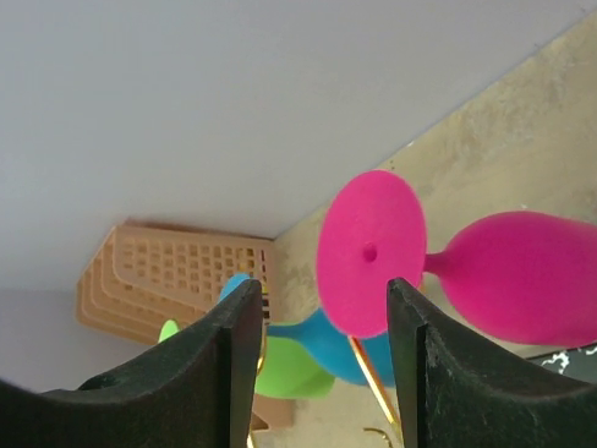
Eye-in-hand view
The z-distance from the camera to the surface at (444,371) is 7.6 centimetres.
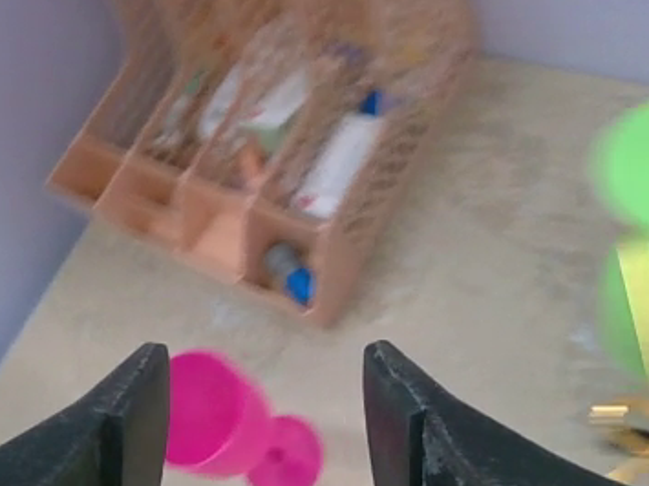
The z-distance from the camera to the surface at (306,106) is 67.5 centimetres.
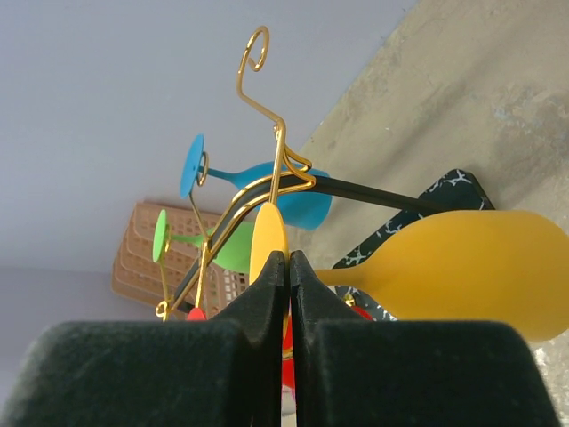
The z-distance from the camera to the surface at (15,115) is 57.6 centimetres.
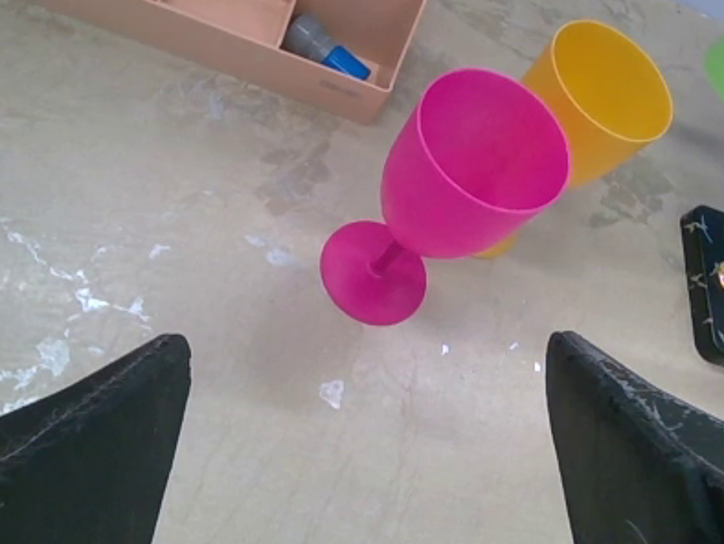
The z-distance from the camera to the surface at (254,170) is 47.9 centimetres.
